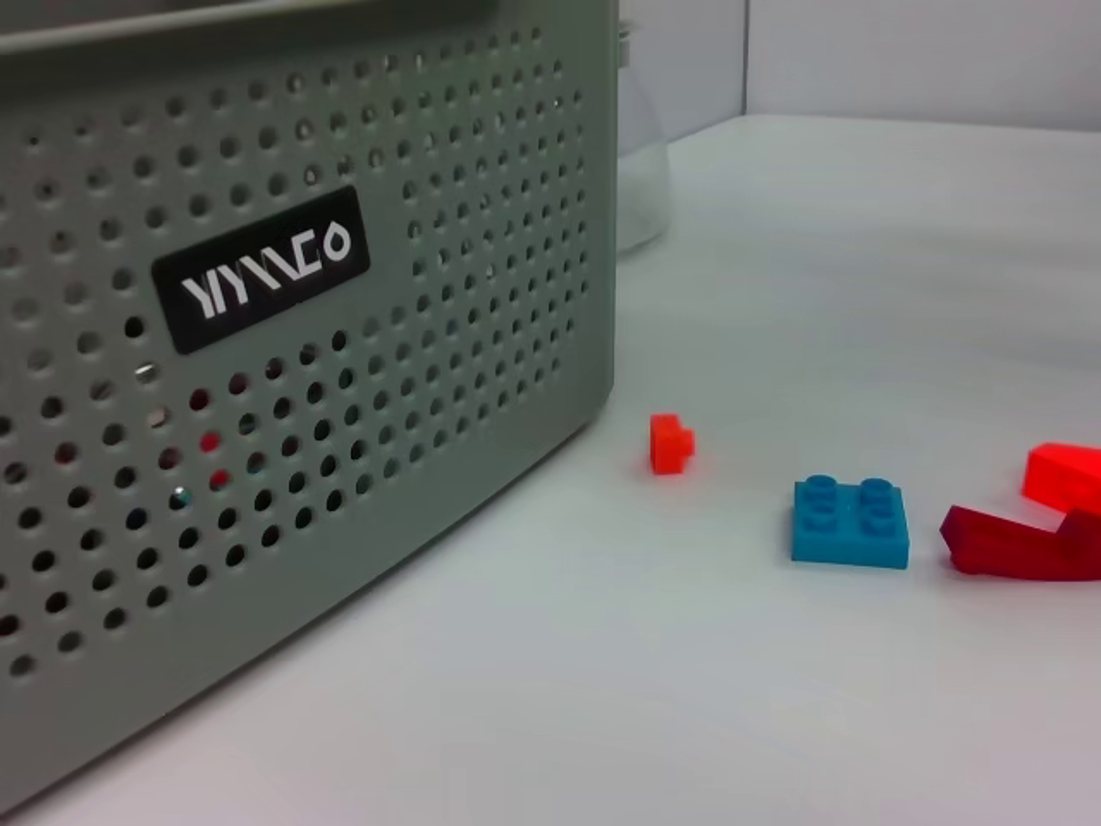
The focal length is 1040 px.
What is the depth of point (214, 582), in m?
0.25
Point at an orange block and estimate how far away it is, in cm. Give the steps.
Pixel: (671, 443)
Endpoints: (672, 413), (672, 474)
Apparent span = 474 - 413 = 61 px
Real span ≈ 2.1 cm
Distance from the camera = focal length * real span / apparent span = 1040 * 2.1 / 61 = 35.8 cm
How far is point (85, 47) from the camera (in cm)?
19.3
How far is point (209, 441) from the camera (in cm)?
23.7
